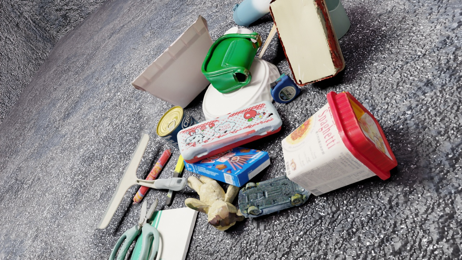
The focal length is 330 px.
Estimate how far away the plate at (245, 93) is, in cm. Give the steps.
Opposite edges: (204, 97), (280, 75)
Real size across the view ≈ 18.2 cm
Size in pixels = √((280 − 204)² + (97 − 75)²) = 79 px
Depth = focal length × real size ÷ size in pixels = 330 × 18.2 ÷ 79 = 76.0 cm
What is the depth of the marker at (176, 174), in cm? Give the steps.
Opposite edges: (182, 157), (166, 205)
Real size across the view ≈ 11.2 cm
Size in pixels = √((182 − 166)² + (205 − 157)²) = 51 px
Depth = focal length × real size ÷ size in pixels = 330 × 11.2 ÷ 51 = 72.5 cm
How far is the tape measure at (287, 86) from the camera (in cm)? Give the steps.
Opposite edges: (273, 99), (294, 82)
Real size across the view ≈ 5.4 cm
Size in pixels = √((294 − 273)² + (99 − 82)²) = 27 px
Depth = focal length × real size ÷ size in pixels = 330 × 5.4 ÷ 27 = 66.0 cm
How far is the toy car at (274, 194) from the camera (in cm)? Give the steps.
Opposite edges: (239, 209), (309, 192)
Real size across the view ≈ 11.6 cm
Size in pixels = √((309 − 239)² + (209 − 192)²) = 72 px
Depth = focal length × real size ÷ size in pixels = 330 × 11.6 ÷ 72 = 53.2 cm
